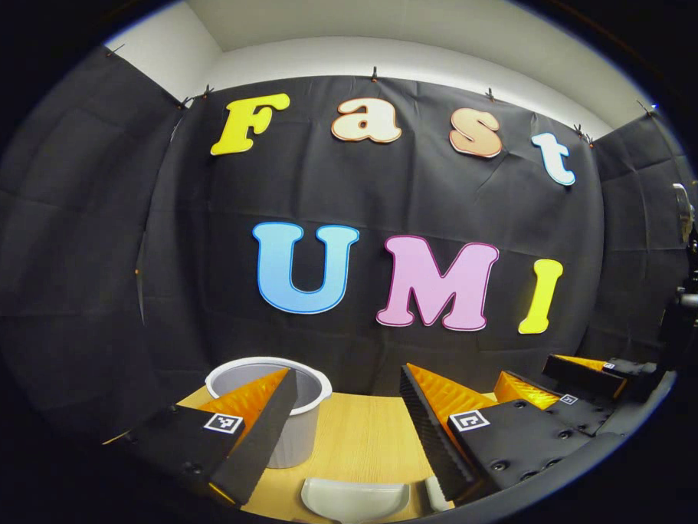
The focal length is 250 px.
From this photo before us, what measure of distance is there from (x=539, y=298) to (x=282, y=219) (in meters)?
0.75

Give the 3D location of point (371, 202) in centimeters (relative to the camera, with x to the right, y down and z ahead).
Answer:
(5.3, -15.8, 56.1)

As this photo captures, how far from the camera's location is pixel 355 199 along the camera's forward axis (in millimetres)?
564

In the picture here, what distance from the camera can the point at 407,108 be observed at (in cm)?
53.6

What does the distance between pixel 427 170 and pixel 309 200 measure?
0.993 feet

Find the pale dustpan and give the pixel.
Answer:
(355,499)

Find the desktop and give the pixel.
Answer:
(360, 445)

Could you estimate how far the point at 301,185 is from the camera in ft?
1.87

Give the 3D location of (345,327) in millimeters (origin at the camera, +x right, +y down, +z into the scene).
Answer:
(-7, 186, 590)

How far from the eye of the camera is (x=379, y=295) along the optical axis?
576 millimetres

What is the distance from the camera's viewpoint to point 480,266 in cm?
54.8

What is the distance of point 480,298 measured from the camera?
0.55 meters

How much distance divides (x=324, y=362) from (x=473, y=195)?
2.054 ft

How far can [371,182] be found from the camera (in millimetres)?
557

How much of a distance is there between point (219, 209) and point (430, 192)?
0.56 metres

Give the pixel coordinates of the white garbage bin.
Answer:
(303,414)

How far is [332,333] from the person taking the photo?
1.947 feet
